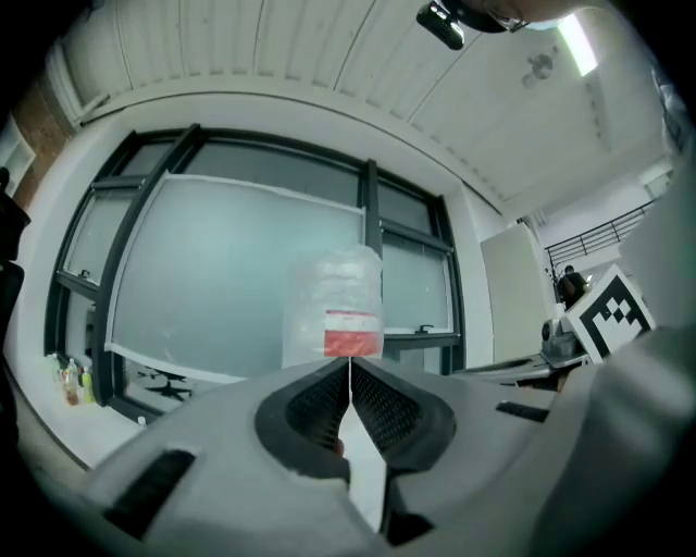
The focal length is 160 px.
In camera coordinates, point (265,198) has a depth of 0.965 metres.
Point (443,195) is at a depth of 1.561 metres.
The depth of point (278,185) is 1.104 metres.
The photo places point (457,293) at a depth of 1.255 metres.
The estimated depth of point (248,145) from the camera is 1.064 metres.
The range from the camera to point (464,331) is 1.142 metres.
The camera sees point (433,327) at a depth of 1.140 metres.
